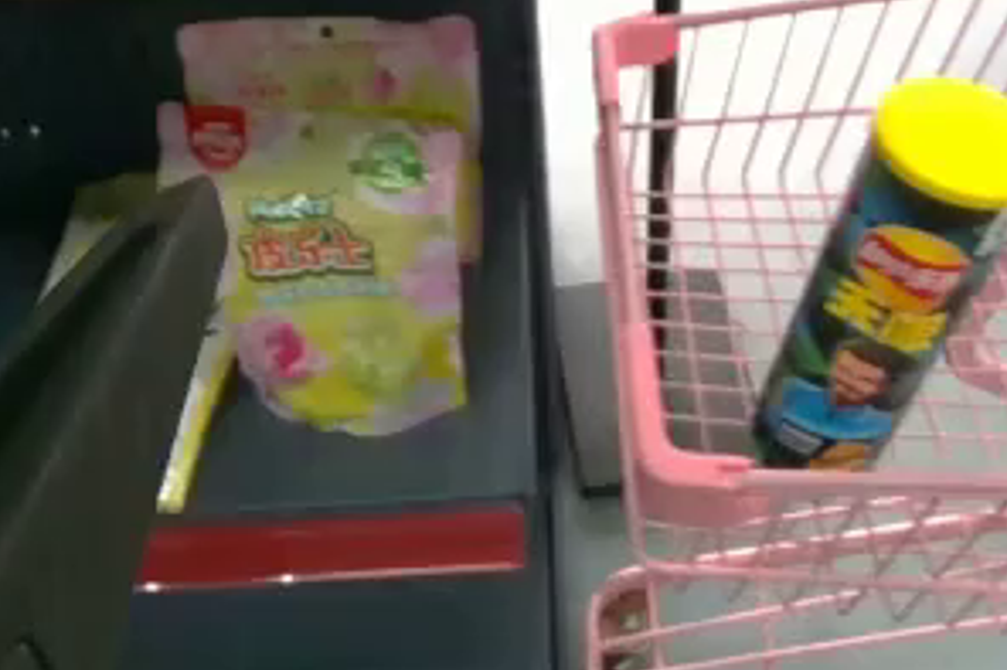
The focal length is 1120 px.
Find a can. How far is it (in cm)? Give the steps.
Position in the image: (961, 154)
Edges: (820, 247), (957, 316)
Size in the image = sqrt((957 - 820)**2 + (316 - 247)**2) = 153 px
Actual size ~ 6.0 cm
Distance = focal length * actual size / size in the image = 1120 * 6.0 / 153 = 43.9 cm
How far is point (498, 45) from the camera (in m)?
0.695
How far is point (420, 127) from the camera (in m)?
0.585
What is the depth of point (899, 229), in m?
0.425
